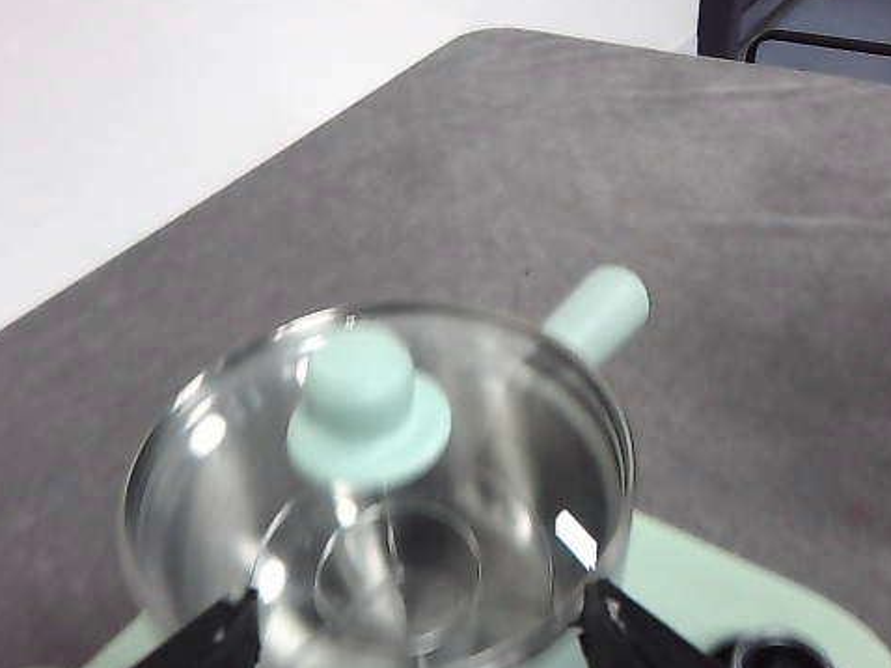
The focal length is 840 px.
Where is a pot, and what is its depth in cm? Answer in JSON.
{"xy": [409, 471], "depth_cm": 24.1}
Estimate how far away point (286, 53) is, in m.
0.724
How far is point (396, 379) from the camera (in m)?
0.237
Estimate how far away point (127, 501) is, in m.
0.262
